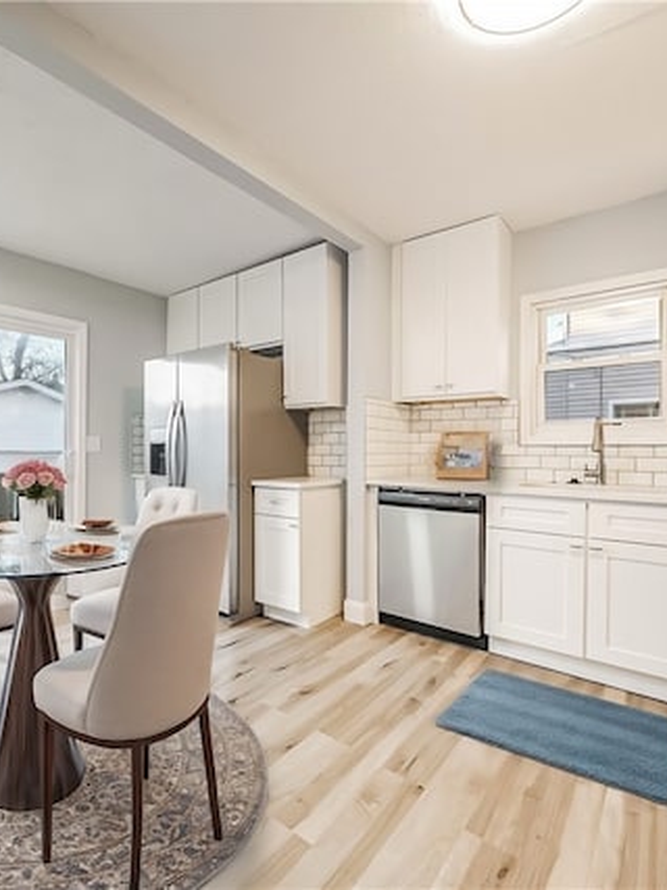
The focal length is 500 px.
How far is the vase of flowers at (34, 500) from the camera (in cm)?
191.3
